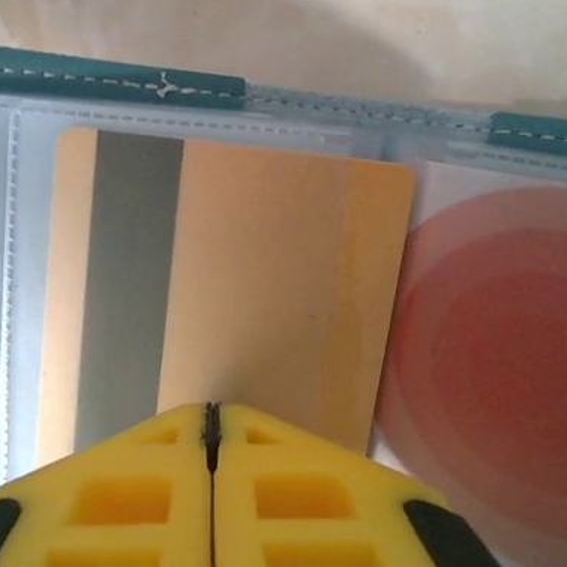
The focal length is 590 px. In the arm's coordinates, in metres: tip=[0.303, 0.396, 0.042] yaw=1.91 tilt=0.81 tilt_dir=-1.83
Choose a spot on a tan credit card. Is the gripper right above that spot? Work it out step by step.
Tan credit card: pixel (227, 273)
Where the gripper would land: (312, 389)
Error right in the image ≈ 0.002 m
Error up in the image ≈ 0.026 m
Image right, in the arm's axes = (cos(yaw), sin(yaw)) = (cos(1.91), sin(1.91)) = (-0.333, 0.943)
Image up, in the arm's axes = (-sin(yaw), cos(yaw)) = (-0.943, -0.333)
Move = error right × image right + error up × image up = 0.002 × (-0.333, 0.943) + 0.026 × (-0.943, -0.333) = (-0.025, -0.007) m
Target = tip + move = (0.303, 0.396) + (-0.025, -0.007) = (0.278, 0.389) m
Length of the move = √((-0.025)² + (-0.007)²) = 0.026 m
Lined up (within 0.02 m)? 0.026 ≥ 0.02, so no
